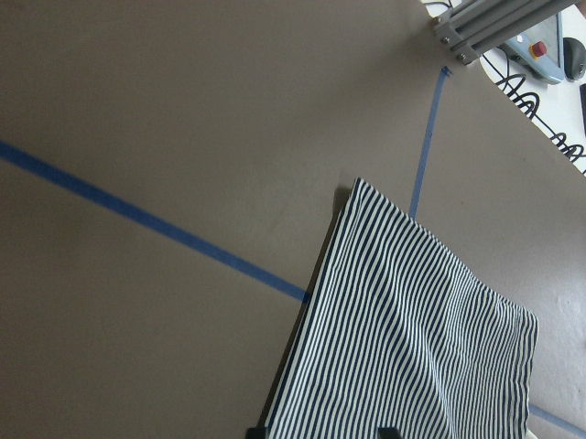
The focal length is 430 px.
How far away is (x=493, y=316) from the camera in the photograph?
47.6cm

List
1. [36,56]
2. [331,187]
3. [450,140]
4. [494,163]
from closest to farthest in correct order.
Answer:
[36,56] < [331,187] < [450,140] < [494,163]

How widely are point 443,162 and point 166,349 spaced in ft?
1.189

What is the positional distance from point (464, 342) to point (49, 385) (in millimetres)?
381

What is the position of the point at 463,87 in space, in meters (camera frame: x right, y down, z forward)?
(0.217, -0.172, 0.542)

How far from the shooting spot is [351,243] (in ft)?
1.263

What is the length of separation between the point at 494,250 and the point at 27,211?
0.477m

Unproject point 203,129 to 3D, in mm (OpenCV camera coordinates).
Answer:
(-69, -71, 326)

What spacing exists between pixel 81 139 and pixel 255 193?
0.423 ft

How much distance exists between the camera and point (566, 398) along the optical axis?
534 millimetres

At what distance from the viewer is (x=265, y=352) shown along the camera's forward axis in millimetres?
317

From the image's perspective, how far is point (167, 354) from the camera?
278 millimetres

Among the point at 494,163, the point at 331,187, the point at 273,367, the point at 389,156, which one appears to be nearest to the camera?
the point at 273,367

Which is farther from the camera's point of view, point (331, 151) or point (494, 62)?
point (494, 62)

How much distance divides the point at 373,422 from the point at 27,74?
1.182 feet

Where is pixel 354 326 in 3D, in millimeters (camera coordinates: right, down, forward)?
(53, 91, 369)

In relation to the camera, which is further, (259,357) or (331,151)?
(331,151)

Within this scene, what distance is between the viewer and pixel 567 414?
1.733 ft

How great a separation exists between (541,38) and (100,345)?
1.002m

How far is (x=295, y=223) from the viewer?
356 millimetres

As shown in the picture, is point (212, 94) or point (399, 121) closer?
point (212, 94)

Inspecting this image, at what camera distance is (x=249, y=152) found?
0.345 meters

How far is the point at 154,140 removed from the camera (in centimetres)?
30.2
